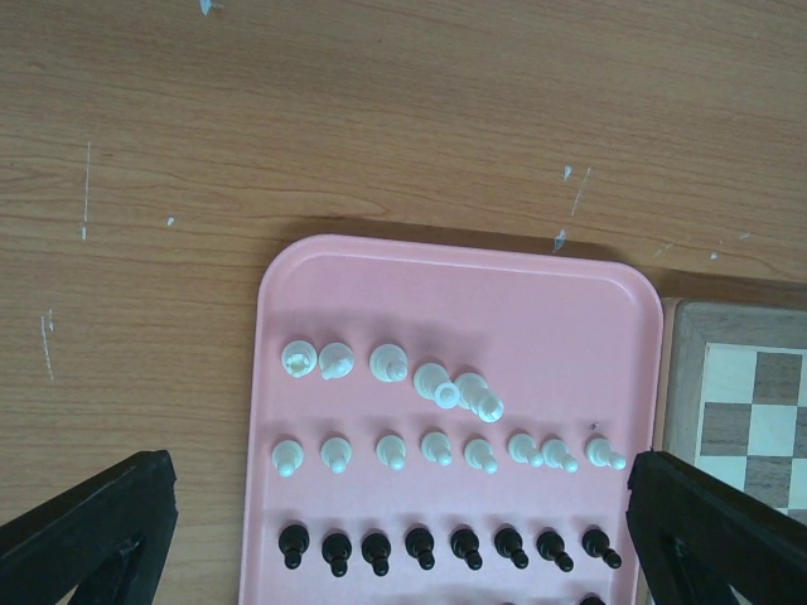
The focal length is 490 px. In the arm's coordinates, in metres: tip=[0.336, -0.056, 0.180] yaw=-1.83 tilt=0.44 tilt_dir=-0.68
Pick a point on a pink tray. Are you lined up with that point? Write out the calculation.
Pink tray: at (561, 333)
Spot straight below the gripper: (343, 364)
Gap right in the image ≈ 0.123 m
Gap up in the image ≈ 0.013 m
Image right, in the arm's axes = (cos(yaw), sin(yaw)) = (cos(-1.83), sin(-1.83)) = (-0.256, -0.967)
Image up, in the arm's axes = (-sin(yaw), cos(yaw)) = (0.967, -0.256)
Move = gap right × image right + gap up × image up = 0.123 × (-0.256, -0.967) + 0.013 × (0.967, -0.256) = (-0.019, -0.122) m
Goal = tip + move = (0.336, -0.056) + (-0.019, -0.122) = (0.317, -0.178) m
Length of the move = √((-0.019)² + (-0.122)²) = 0.123 m
Lined up (within 0.02 m)? 0.123 ≥ 0.02, so no
